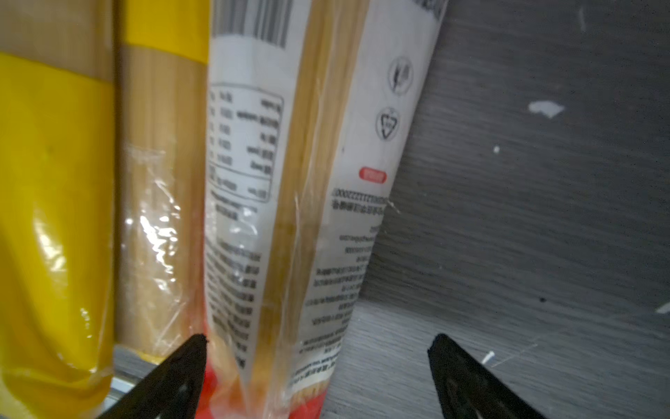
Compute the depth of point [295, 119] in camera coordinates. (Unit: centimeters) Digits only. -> 7.4
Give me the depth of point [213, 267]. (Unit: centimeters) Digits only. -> 8.7
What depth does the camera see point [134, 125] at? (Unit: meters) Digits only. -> 0.088
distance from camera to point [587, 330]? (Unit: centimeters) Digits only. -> 11.3
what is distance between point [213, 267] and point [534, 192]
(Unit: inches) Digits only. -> 5.4
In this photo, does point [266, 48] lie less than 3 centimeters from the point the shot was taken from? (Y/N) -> N
